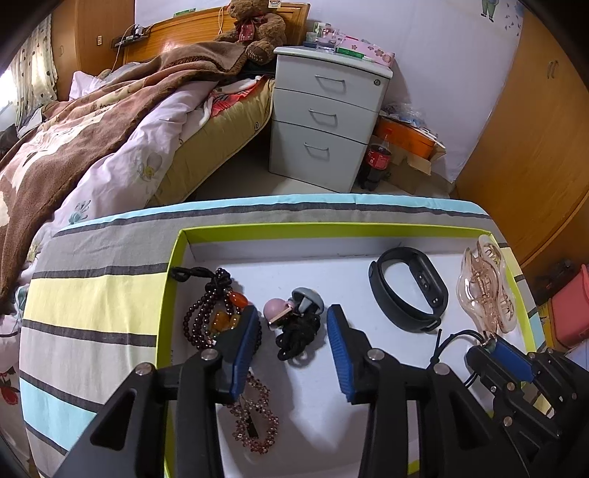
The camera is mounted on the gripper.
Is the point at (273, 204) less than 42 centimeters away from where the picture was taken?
yes
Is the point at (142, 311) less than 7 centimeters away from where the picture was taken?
no
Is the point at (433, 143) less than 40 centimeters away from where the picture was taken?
no
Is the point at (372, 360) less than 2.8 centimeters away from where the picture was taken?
no
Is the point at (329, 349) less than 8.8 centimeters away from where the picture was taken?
no
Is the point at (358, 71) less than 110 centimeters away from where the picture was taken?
yes
